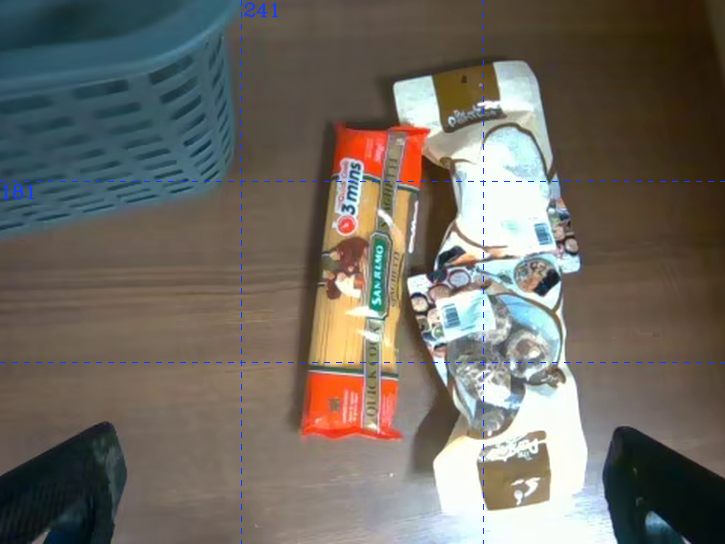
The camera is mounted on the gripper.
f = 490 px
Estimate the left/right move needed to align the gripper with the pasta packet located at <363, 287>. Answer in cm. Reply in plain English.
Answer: About 0.5 centimeters to the left, I think.
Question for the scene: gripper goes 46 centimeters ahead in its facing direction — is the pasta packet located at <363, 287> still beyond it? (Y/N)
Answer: N.
